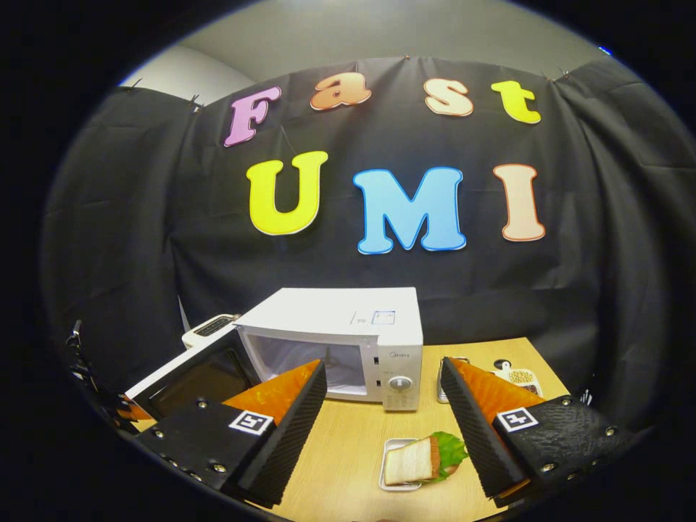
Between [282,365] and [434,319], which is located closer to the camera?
[282,365]

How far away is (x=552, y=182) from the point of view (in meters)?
0.548

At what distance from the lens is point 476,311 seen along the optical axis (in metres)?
0.694

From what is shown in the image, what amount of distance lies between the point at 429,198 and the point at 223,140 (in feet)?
2.850

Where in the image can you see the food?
(421, 458)

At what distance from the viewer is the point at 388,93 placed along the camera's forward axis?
0.635 meters

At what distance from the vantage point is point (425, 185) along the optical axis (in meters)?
0.692

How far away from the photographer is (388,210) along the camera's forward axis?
732 mm

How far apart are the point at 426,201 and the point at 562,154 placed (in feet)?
2.080

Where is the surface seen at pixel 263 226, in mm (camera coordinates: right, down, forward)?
(-303, -137, 778)

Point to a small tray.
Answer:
(402, 486)

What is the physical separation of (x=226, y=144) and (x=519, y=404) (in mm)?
1109

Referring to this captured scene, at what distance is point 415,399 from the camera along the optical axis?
403 mm

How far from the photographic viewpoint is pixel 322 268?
796 millimetres

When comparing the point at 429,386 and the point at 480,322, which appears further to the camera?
the point at 480,322

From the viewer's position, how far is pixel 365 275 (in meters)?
0.780

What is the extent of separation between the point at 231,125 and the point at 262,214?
20.24 inches

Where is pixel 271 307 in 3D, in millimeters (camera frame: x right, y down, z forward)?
(-207, 136, 583)

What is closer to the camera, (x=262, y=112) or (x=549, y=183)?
(x=549, y=183)
